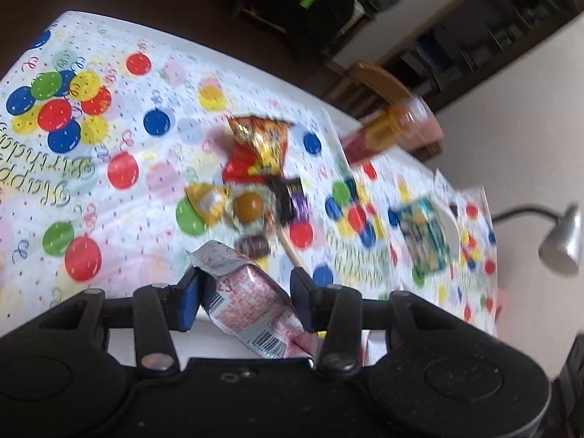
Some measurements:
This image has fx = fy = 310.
[request] teleop here, will the brown ball at (247,205) fit between the pads at 0.02 meters open?
[reply] no
[request] Which is nearer in depth, the barcode at (266,342) or the brown ball at (247,205)?
[reply] The closer one is the barcode.
[request] depth of the pink-and-white snack packet at (245,303)
[reply] Close to 0.131 meters.
